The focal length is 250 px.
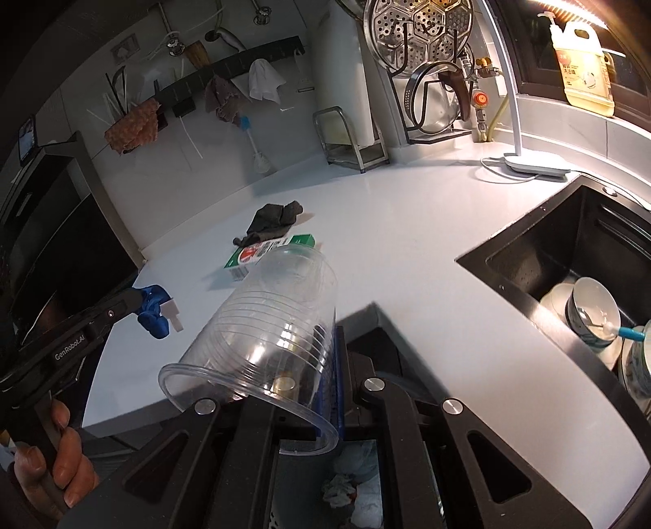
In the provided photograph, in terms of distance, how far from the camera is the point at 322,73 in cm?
47.3

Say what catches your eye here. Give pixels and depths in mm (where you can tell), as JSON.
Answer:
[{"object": "bin", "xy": [358, 479], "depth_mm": 338}, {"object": "clear cup", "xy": [265, 330]}, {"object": "blue scrap", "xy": [152, 311], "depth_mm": 166}]

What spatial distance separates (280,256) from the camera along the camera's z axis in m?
0.142

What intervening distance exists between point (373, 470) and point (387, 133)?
0.701 m

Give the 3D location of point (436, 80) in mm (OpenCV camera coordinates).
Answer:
(214, -386, 340)

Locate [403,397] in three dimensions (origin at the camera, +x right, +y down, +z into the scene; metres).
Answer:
(0.025, 0.040, 0.074)

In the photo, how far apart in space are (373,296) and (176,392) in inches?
7.50

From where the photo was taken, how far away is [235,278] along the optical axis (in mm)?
347

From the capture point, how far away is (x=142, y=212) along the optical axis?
597 mm

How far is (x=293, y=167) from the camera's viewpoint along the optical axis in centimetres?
70.1

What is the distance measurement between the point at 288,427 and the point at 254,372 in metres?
0.022

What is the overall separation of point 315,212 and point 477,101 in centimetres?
50.4

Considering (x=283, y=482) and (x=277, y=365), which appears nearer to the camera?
(x=277, y=365)

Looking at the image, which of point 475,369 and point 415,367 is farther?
point 415,367

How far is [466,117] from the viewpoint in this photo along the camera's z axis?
38.2cm

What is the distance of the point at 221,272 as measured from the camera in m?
0.390

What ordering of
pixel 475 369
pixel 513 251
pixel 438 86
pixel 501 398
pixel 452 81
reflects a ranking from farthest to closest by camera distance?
pixel 438 86 → pixel 452 81 → pixel 513 251 → pixel 475 369 → pixel 501 398

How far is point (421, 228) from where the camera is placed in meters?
0.302
